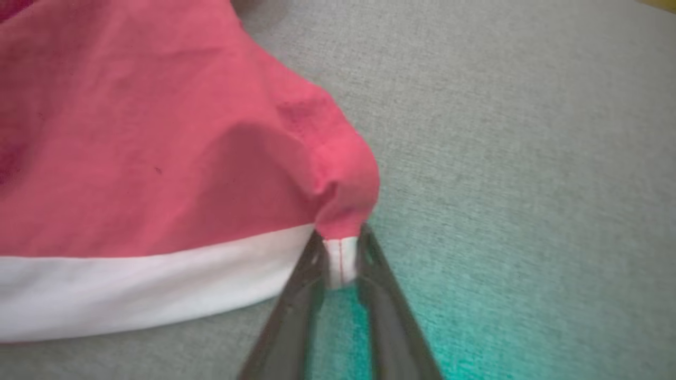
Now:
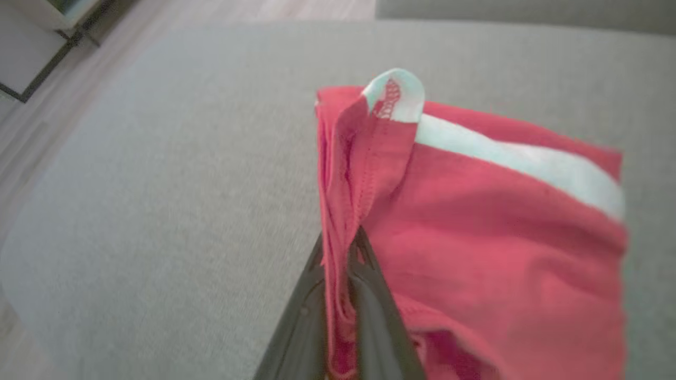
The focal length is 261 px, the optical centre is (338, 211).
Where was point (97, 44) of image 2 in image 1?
out of view
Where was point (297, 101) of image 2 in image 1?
out of view
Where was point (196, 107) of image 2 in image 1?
out of view
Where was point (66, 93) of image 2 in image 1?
out of view
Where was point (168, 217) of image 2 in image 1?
out of view
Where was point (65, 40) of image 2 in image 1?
out of view
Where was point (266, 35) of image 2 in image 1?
out of view
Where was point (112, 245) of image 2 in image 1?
out of view
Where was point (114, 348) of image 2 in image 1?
out of view
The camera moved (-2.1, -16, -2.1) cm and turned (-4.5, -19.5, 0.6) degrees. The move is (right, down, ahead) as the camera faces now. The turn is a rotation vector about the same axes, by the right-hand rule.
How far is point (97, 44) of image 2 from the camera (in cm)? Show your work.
Match in image 1: out of view, so can't triangulate
Estimated depth ≈ 143.4 cm
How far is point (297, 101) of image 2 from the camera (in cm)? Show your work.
Match in image 1: out of view, so can't triangulate
Estimated depth ≈ 24.7 cm
